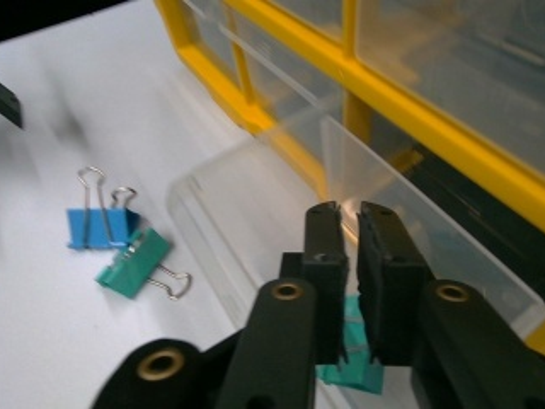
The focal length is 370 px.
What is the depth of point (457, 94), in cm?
12.2
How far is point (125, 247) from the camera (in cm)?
24.9
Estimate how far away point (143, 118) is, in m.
0.338
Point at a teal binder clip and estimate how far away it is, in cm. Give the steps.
Position in the image: (125, 276)
Edges: (119, 250), (176, 299)
Span in pixels = √((176 - 119)² + (299 - 250)²) = 75 px
Physical span ≈ 4.6 cm
Distance = focal length · physical span / span in pixels = 370 · 4.6 / 75 = 22.7 cm
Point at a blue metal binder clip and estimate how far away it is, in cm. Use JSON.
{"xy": [103, 225], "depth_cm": 24.8}
